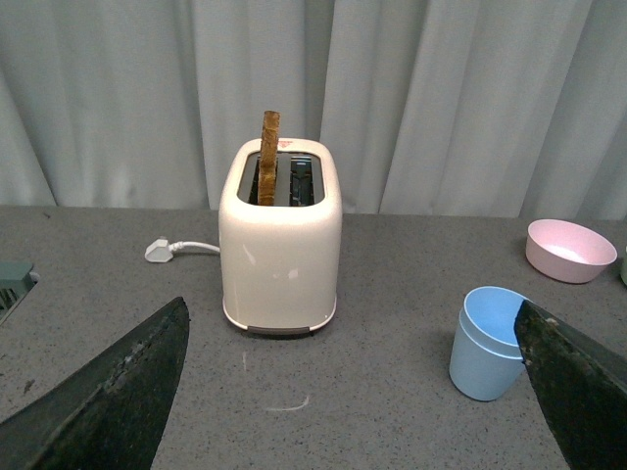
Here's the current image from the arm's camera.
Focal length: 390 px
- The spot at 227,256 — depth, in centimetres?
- 39.8 centimetres.
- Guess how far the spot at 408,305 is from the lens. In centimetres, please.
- 51.4 centimetres.
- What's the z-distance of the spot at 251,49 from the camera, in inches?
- 21.7 inches.
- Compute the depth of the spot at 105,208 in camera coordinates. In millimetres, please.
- 691 millimetres.
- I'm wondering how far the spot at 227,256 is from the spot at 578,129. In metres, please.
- 0.616 metres.
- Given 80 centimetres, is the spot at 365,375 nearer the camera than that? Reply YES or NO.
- YES.
